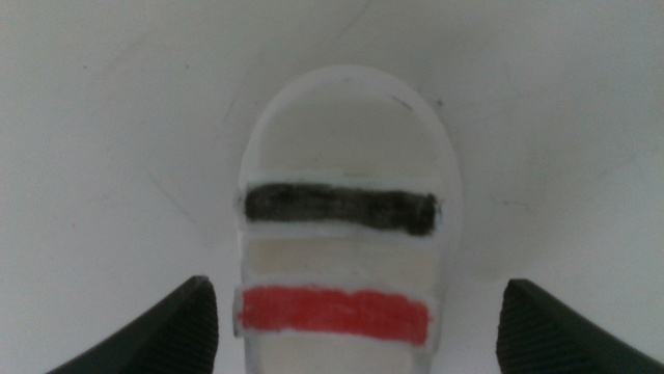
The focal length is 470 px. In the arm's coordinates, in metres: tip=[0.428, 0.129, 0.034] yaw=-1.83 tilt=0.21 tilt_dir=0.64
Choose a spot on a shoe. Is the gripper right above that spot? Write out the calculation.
Shoe: at (337, 244)
Spot straight below the gripper: (358, 311)
Gap right in the picture ~ -0.004 m
Gap up in the picture ~ 0.022 m
Picture right, in the arm's axes = (cos(yaw), sin(yaw)) = (cos(-1.83), sin(-1.83)) = (-0.256, -0.967)
Picture up, in the arm's axes = (-sin(yaw), cos(yaw)) = (0.967, -0.256)
Move = gap right * picture right + gap up * picture up = -0.004 * (-0.256, -0.967) + 0.022 * (0.967, -0.256) = (0.022, -0.002) m
Goal = tip + move = (0.428, 0.129) + (0.022, -0.002) = (0.450, 0.127) m
Length of the move = sqrt(0.022**2 + (-0.002)**2) = 0.022 m
Lined up (within 0.02 m)? 0.022 >= 0.02, so no
